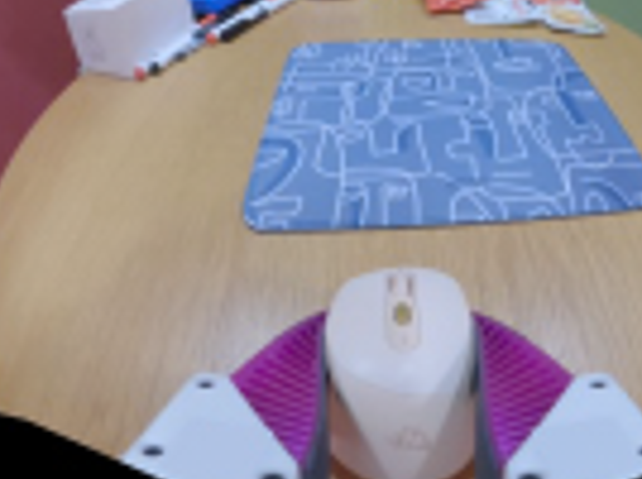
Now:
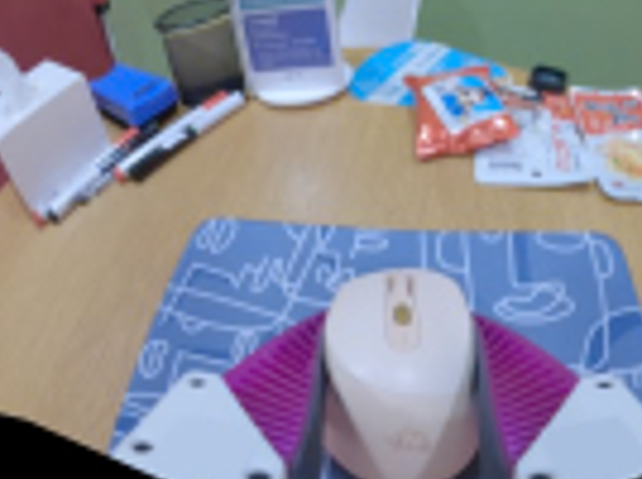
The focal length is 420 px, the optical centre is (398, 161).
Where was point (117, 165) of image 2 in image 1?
[210, 31]
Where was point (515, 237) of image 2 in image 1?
[497, 42]
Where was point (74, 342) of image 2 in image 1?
[202, 123]
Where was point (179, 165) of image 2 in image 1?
[258, 31]
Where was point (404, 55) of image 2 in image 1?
out of view
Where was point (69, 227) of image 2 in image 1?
[171, 74]
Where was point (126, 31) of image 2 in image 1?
hidden
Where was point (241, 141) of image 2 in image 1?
[302, 15]
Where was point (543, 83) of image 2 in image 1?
out of view
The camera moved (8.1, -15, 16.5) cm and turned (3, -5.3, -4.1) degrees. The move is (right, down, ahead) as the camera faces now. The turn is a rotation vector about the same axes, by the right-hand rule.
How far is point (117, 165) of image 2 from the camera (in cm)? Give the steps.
In image 1: (210, 31)
Lens distortion: too large to triangulate
Depth ≈ 32.4 cm
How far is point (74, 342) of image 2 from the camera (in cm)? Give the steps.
In image 1: (202, 123)
Lens distortion: too large to triangulate
Depth ≈ 19.8 cm
